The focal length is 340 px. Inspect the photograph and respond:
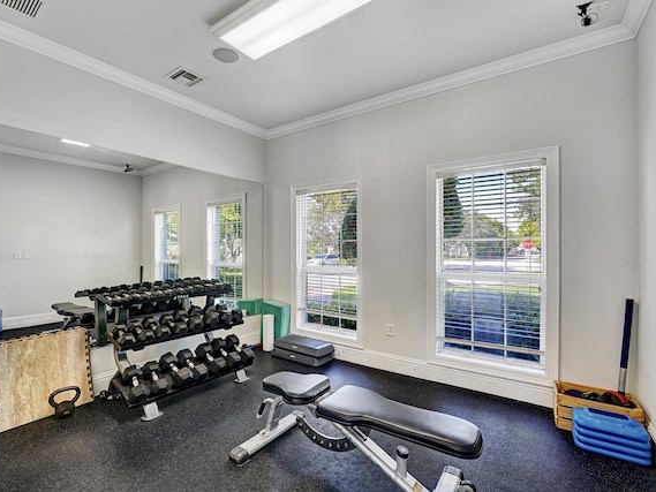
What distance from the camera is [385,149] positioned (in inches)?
139

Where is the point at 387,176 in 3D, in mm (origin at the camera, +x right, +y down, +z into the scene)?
(613, -713, 3496)

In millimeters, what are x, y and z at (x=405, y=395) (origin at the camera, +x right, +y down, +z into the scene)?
(664, 1297, 2939)

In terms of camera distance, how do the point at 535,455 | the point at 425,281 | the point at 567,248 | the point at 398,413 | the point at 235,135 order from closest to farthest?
the point at 398,413
the point at 535,455
the point at 567,248
the point at 425,281
the point at 235,135

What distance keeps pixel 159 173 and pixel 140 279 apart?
1.10 m

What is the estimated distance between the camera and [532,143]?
2798 millimetres

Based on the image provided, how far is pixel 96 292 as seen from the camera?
2934 millimetres

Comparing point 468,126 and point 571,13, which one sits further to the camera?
point 468,126

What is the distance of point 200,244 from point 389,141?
2.41 metres

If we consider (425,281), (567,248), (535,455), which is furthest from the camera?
(425,281)

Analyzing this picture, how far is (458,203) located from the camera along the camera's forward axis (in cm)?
316

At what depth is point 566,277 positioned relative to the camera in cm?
267

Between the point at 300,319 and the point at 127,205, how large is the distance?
92.4 inches

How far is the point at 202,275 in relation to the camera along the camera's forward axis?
12.8 feet

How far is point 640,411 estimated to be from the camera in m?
2.20

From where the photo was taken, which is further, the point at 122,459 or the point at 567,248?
the point at 567,248

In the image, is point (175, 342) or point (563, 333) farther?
point (175, 342)

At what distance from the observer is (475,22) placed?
2380 mm

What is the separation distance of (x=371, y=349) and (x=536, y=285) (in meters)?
1.67

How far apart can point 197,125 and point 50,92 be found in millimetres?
1336

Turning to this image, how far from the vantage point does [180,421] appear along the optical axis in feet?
8.10

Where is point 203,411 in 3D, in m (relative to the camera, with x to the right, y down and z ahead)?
(-0.99, 1.31, 2.62)

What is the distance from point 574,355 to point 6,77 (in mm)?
4652
